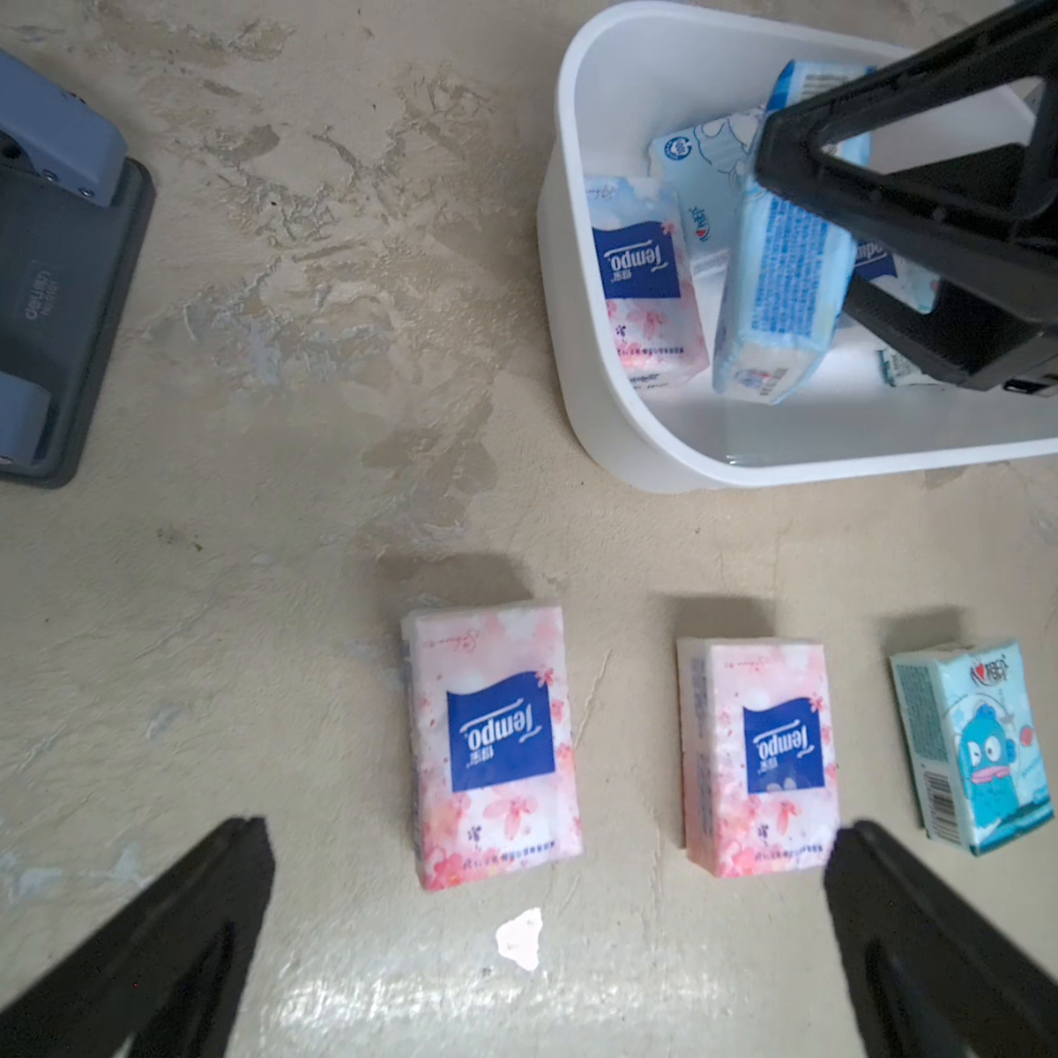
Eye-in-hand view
Prompt: Suppose the wrist-camera picture is spun 180 degrees. Of the teal packet @ (x=970, y=748) or the light blue tissue packet @ (x=777, y=276), which ends up closer to the image's bottom?
Response: The light blue tissue packet

Prompt: If the pink Tempo packet @ (x=643, y=276) tows the teal packet @ (x=970, y=748) behind it, which way is the pair heading in the image, left or right?
Response: Left

Prompt: Suppose a calibration error shifted a marker from the teal packet @ (x=970, y=748) to the pink Tempo packet @ (x=643, y=276). In which direction is the shift, right or left?
Response: Left

Prompt: After a quarter turn clockwise of the image, which of the teal packet @ (x=970, y=748) or the pink Tempo packet @ (x=643, y=276) lies closer to the left edge?
Response: The teal packet

